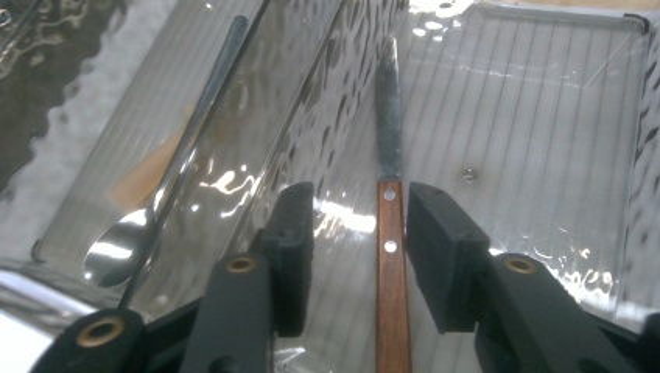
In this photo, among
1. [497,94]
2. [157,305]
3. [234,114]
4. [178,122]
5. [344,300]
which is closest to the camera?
[157,305]

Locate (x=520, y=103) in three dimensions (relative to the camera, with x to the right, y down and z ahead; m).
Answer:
(0.113, -0.049, 0.199)

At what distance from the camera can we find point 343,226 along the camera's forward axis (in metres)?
0.19

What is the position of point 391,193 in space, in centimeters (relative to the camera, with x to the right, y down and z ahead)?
(3.4, 0.4, 18.9)

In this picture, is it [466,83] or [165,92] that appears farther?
[165,92]

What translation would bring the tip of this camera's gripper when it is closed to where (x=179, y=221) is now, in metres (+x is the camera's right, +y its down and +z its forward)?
(-0.070, 0.008, 0.025)

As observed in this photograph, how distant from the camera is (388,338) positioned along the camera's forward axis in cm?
16.0

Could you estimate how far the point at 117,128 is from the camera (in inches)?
9.97

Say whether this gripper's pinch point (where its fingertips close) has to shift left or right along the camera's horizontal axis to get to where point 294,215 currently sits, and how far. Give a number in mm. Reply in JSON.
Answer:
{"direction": "left", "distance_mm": 18}

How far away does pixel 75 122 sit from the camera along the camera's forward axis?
0.23 metres

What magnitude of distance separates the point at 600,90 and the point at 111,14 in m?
0.32

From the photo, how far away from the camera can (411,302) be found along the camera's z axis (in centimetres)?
17.2

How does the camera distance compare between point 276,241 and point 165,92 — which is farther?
point 165,92

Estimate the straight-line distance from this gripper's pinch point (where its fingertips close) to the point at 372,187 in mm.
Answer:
87

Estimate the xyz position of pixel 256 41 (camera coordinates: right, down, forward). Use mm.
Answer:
(-34, -68, 158)

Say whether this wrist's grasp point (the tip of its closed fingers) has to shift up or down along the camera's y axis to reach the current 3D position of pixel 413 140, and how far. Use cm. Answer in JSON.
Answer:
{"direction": "up", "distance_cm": 3.4}

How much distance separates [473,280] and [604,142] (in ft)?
0.54

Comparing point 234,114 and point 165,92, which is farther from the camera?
point 165,92

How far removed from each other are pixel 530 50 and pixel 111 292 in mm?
296

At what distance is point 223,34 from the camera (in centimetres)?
26.7

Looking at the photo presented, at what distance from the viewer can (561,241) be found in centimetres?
16.8

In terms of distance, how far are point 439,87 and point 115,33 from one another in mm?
235

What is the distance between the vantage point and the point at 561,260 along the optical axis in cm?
16.5

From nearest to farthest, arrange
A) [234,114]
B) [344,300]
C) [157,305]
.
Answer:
[157,305] → [234,114] → [344,300]

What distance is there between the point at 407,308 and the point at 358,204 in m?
0.06

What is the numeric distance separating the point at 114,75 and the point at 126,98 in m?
0.02

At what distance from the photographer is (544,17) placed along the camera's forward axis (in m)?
0.21
